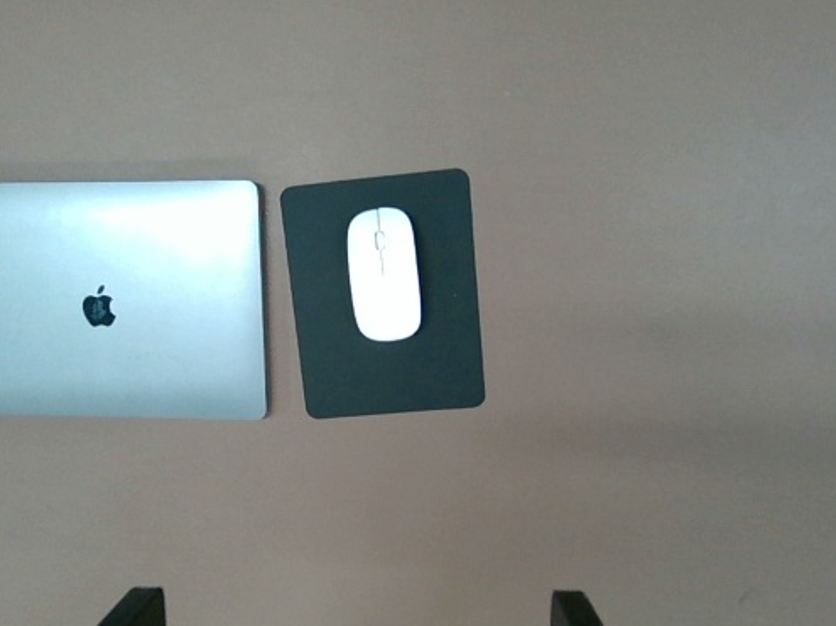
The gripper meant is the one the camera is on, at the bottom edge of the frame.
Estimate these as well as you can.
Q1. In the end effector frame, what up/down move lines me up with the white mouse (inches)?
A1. 4.4 up

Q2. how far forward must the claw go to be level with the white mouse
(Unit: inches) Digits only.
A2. 16.1

